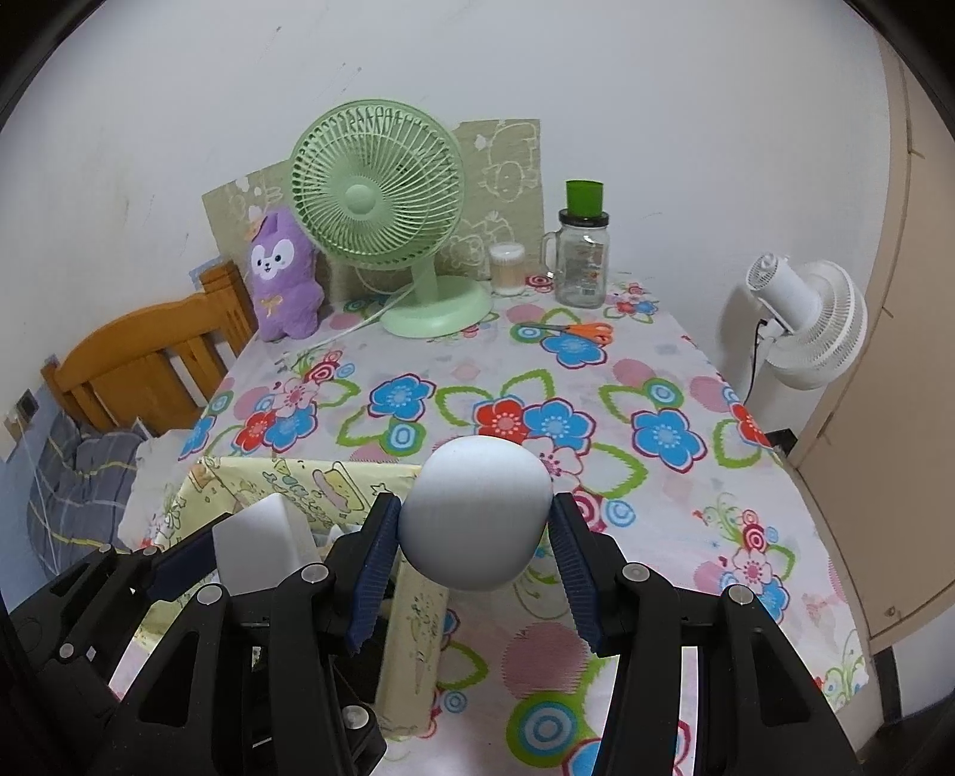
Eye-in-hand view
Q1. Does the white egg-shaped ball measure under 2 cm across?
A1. nope

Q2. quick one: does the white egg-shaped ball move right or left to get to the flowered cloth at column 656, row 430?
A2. right

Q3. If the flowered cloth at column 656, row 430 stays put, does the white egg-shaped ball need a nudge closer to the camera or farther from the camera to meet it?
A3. farther

